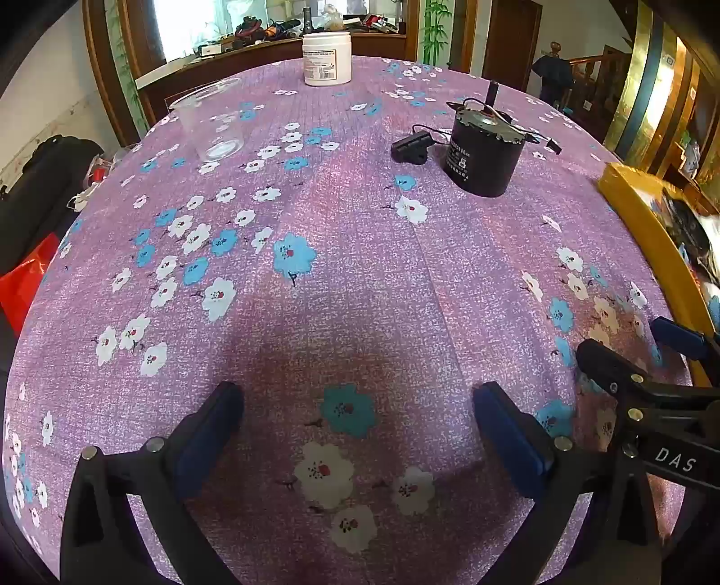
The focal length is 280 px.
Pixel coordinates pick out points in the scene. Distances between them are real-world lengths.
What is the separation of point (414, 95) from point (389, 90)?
44 millimetres

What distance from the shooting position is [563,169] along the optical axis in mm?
232

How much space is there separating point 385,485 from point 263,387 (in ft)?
0.22

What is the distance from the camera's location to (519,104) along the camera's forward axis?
1.295 feet

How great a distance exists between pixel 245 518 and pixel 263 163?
0.26 metres

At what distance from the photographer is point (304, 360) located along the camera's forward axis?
0.12m

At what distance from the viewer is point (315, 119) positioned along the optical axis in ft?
0.90

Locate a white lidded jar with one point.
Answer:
(327, 58)

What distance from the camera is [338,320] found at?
0.428 ft

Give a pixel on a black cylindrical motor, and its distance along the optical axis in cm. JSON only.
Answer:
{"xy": [483, 157], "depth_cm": 16.3}

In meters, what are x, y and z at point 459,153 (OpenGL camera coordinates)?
(0.075, 0.112, -0.176)

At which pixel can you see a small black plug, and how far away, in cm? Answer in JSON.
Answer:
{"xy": [411, 148], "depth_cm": 19.8}

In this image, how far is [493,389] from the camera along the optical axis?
9.8 cm

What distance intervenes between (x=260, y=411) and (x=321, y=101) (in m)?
0.39

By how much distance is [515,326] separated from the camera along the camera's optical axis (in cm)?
12.7

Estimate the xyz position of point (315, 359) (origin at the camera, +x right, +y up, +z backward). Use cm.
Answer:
(-1.9, -2.5, -12.0)

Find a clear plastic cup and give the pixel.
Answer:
[211,121]

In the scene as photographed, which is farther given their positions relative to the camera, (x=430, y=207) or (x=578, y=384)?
(x=430, y=207)

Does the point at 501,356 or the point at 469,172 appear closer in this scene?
the point at 501,356

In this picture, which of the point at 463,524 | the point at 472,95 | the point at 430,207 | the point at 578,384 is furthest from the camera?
the point at 472,95

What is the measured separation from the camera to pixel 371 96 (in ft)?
1.07
